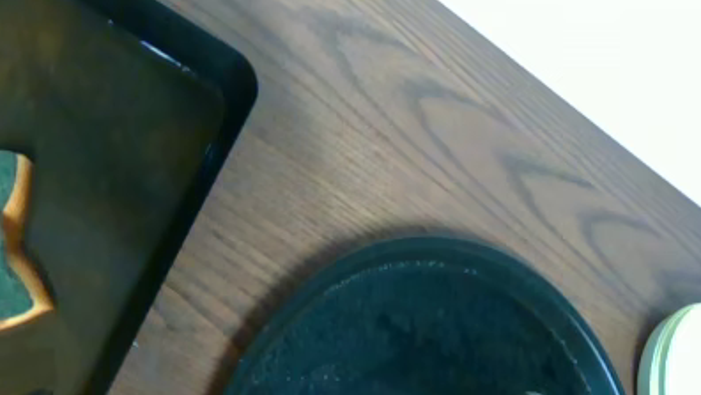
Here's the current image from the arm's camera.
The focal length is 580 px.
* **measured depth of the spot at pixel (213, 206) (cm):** 36.3
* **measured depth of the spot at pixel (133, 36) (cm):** 35.9
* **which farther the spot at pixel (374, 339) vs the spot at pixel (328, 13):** spot at pixel (328, 13)
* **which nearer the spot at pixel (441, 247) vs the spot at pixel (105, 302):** spot at pixel (105, 302)
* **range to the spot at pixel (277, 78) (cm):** 41.2
